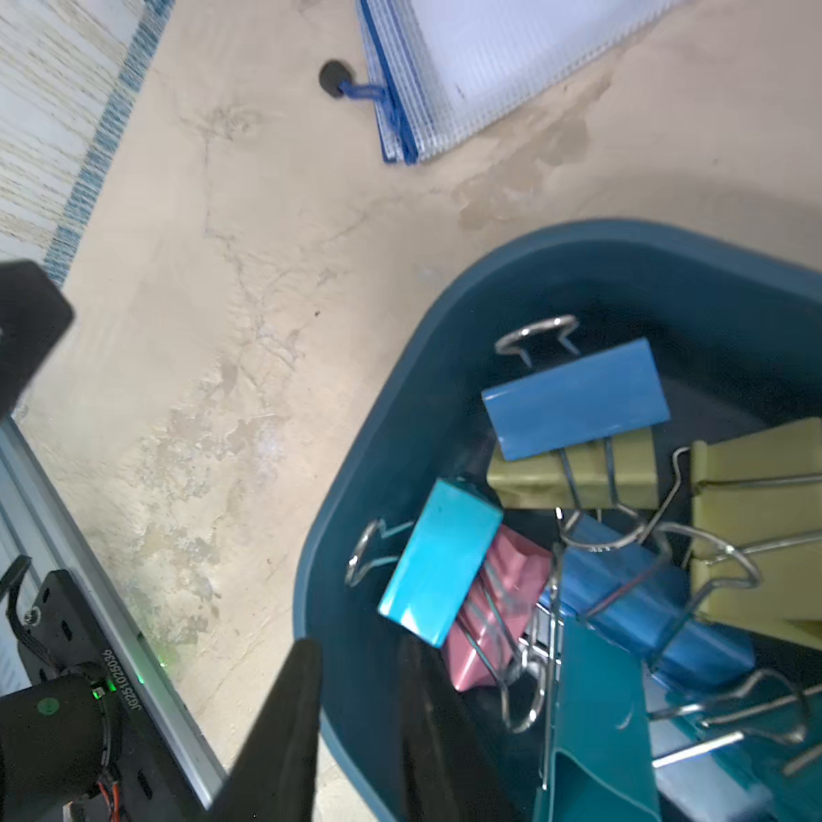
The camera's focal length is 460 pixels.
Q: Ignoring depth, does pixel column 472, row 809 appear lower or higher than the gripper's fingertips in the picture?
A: Lower
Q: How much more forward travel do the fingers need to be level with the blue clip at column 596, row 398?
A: 6.8cm
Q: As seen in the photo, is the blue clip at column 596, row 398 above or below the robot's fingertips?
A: Above
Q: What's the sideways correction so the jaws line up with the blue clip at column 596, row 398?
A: Right: 7.3cm
